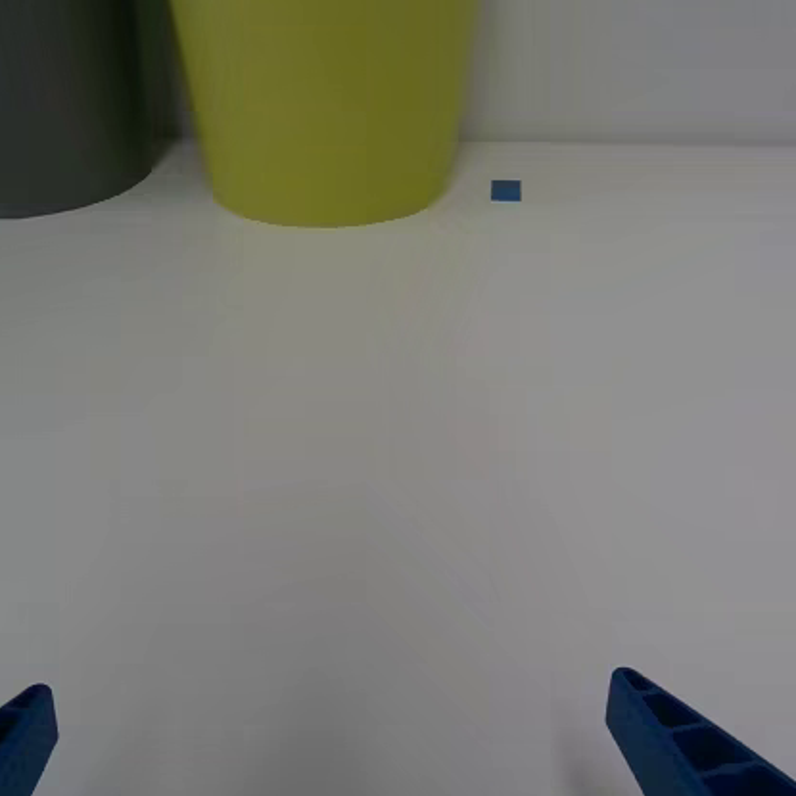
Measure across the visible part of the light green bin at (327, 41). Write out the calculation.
Real span ≈ 16.1 cm
Opposite edges: (181, 46), (470, 46)
Apparent span = 470 - 181 = 289 px
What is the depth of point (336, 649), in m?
0.207
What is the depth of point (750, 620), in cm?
21.2
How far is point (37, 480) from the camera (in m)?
0.267
